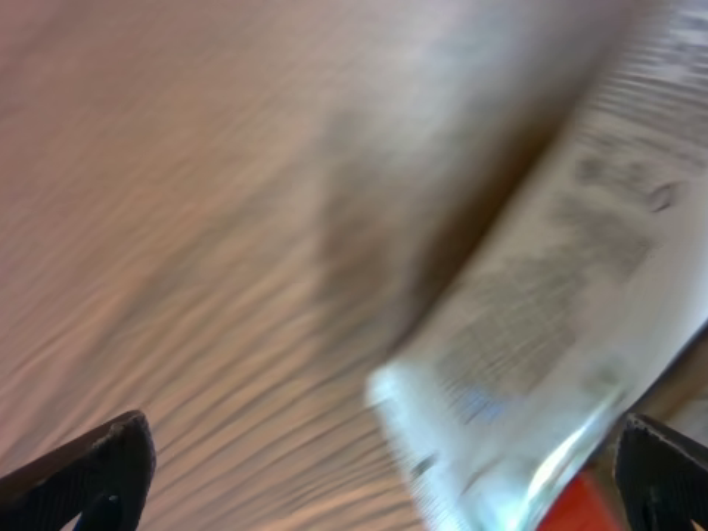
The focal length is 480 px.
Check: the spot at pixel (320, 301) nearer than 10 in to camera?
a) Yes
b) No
a)
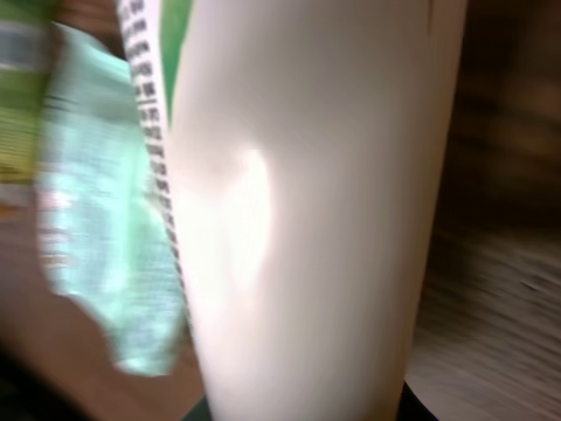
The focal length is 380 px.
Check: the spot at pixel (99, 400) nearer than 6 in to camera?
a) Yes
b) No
b)
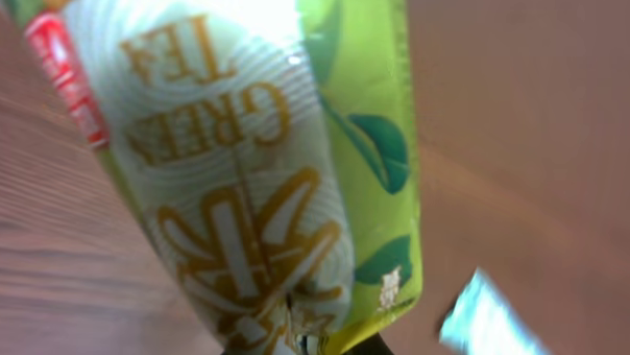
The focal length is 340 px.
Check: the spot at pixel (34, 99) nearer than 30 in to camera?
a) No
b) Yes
b)
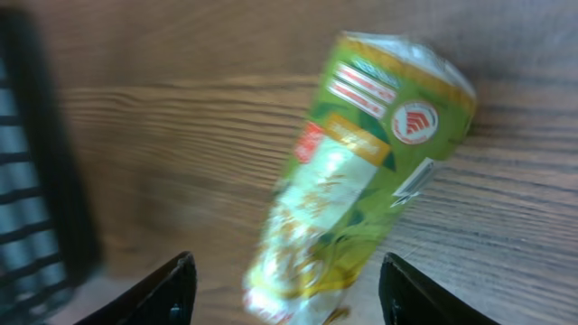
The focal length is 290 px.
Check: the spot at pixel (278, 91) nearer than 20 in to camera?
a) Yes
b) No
a)
